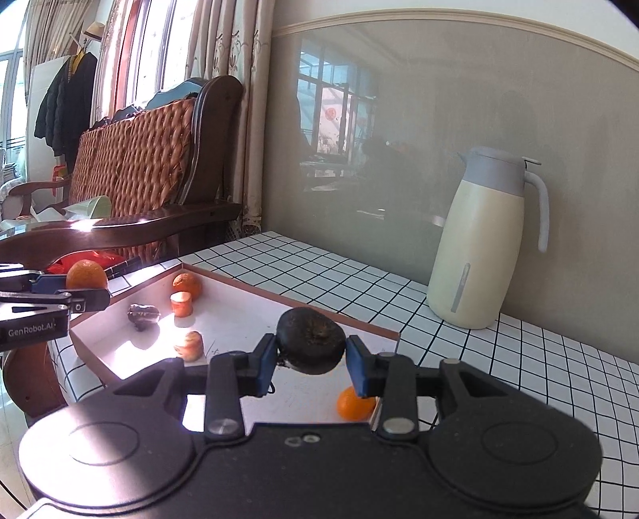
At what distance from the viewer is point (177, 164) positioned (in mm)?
646

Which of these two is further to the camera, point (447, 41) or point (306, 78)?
point (306, 78)

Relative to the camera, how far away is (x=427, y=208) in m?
0.54

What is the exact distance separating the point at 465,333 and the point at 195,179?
0.65 m

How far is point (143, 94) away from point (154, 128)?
1.18 meters

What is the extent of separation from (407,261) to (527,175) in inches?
12.24

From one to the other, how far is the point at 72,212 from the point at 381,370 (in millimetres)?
1468

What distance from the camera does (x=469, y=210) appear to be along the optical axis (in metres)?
0.38

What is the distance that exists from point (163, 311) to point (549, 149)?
2.229 ft

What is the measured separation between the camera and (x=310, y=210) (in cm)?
70.9

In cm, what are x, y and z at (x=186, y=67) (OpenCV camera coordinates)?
(-40.1, -64.6, 72.0)

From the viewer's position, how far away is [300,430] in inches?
2.21

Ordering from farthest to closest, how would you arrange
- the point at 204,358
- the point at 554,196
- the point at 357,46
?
the point at 357,46 > the point at 554,196 > the point at 204,358

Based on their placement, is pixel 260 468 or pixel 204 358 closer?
pixel 260 468

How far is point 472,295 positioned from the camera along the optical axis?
392 mm

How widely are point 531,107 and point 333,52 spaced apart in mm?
443

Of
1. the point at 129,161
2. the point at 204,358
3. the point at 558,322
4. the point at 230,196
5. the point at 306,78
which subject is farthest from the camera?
the point at 129,161

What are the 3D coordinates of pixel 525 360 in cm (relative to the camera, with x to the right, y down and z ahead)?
(31.6, 13.3, 34.5)

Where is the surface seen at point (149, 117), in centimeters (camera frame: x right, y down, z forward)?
(-52.5, -49.3, 75.9)

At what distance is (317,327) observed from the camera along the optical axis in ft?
0.45

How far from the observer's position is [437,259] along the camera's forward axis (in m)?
0.45

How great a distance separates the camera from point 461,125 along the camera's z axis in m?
0.45

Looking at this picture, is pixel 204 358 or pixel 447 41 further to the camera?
pixel 447 41
